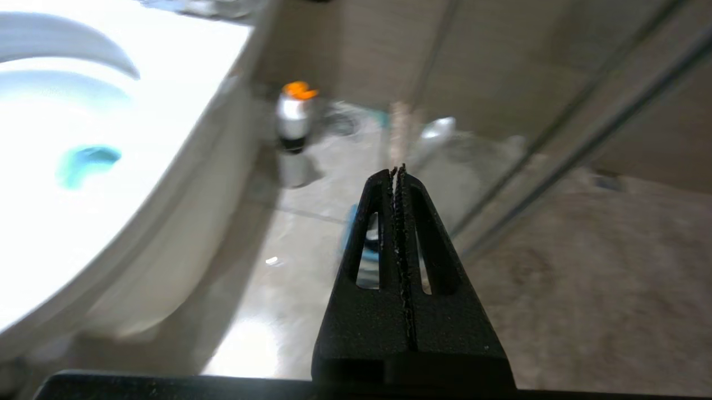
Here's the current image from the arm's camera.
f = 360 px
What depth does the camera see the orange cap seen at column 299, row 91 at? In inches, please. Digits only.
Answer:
24.1
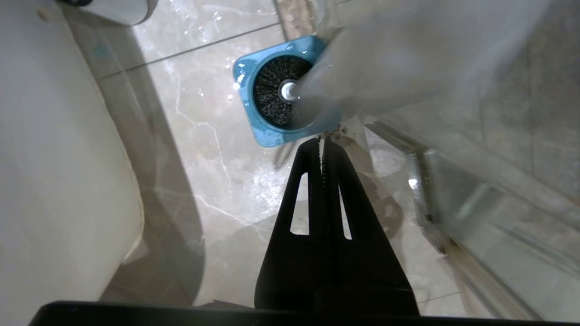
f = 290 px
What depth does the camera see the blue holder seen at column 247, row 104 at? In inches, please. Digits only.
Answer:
11.7
